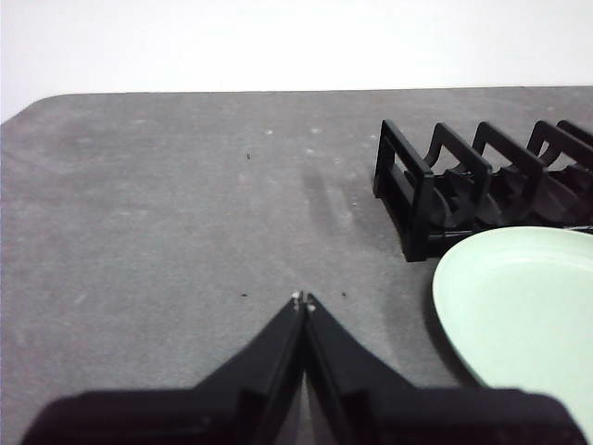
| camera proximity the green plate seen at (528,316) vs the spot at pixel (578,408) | The spot at pixel (578,408) |
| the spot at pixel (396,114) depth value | 664 millimetres |
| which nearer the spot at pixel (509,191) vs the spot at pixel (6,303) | The spot at pixel (6,303) |
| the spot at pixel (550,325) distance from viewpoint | 290 millimetres |
